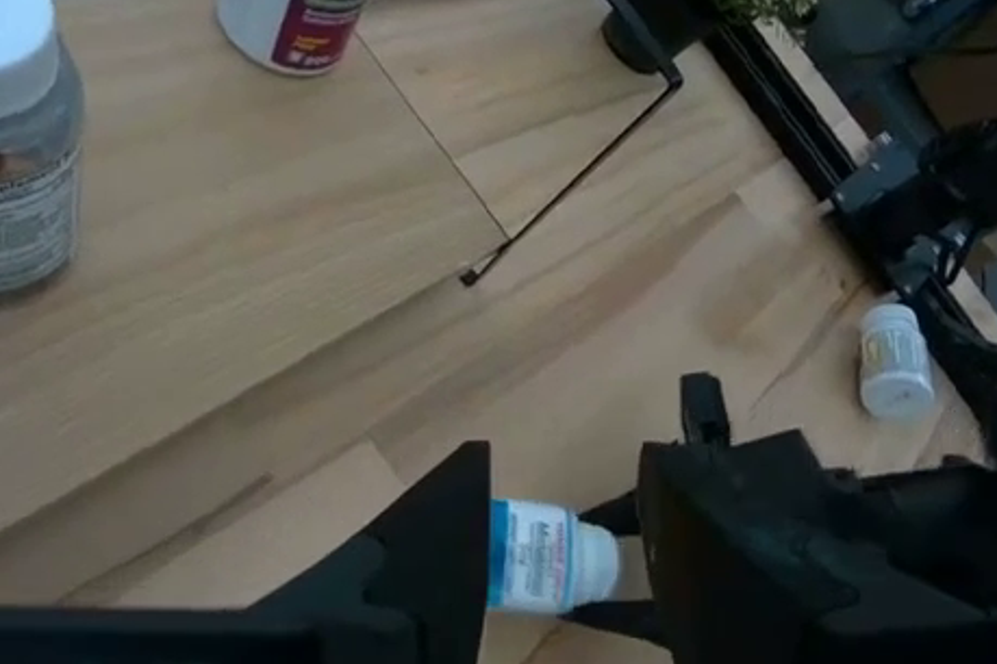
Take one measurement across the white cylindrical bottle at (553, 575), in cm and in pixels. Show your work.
Actual span ≈ 4.7 cm
Endpoints: (553, 506), (553, 613)
Span in pixels = 613 − 506 = 107 px
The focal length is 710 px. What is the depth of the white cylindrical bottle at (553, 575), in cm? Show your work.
Depth = focal length × actual span / span in pixels = 710 × 4.7 / 107 = 31.2 cm
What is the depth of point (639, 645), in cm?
38.6
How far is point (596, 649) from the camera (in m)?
0.371
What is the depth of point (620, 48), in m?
0.596
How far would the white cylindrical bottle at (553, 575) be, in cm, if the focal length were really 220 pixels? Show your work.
Depth = focal length × actual span / span in pixels = 220 × 4.7 / 107 = 9.7 cm
